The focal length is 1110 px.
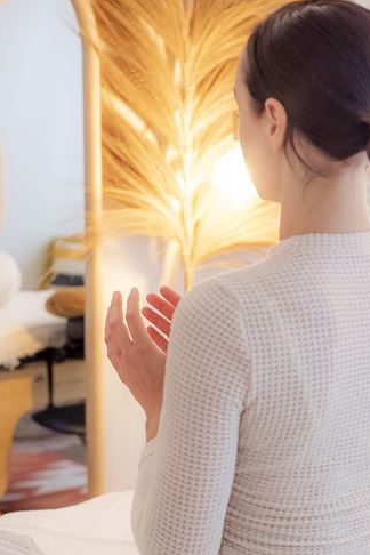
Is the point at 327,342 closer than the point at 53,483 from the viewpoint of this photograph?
Yes

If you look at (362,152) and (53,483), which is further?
(53,483)

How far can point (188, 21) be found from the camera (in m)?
2.41

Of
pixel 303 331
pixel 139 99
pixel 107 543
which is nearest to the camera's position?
pixel 303 331

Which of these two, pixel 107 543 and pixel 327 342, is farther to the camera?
pixel 107 543

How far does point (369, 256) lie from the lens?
4.10 ft

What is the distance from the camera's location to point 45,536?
189 cm

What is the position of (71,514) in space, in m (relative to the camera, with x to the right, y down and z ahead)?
(-0.21, 0.44, 2.02)

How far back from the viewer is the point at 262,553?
1252 mm

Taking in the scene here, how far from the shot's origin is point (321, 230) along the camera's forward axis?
1.23 meters

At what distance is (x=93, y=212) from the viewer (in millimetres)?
2434

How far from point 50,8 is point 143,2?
0.65ft

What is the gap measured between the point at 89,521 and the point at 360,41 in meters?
1.12

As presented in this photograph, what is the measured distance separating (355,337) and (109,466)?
58.1 inches

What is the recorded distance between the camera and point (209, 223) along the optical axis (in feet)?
8.13

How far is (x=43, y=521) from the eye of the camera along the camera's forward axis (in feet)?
6.46

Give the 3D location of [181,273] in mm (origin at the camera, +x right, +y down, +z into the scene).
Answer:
(-9, -9, 2555)

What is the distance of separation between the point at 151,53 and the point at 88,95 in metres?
0.16

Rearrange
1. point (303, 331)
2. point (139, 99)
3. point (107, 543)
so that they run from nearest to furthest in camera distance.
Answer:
point (303, 331), point (107, 543), point (139, 99)

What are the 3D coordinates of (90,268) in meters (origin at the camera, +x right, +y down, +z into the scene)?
(-0.21, -0.02, 2.45)

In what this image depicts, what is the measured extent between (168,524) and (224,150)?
4.45 feet

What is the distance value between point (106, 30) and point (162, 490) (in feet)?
4.63

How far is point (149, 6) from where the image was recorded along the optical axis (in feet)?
7.83
